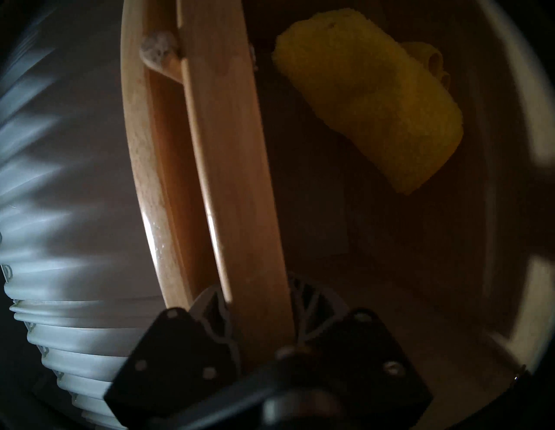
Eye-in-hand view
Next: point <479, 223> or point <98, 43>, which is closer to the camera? point <479, 223>
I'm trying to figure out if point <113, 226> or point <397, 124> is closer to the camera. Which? point <397, 124>
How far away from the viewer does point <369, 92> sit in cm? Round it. 14cm
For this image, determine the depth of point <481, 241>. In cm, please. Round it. 14cm
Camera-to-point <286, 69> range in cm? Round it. 15cm
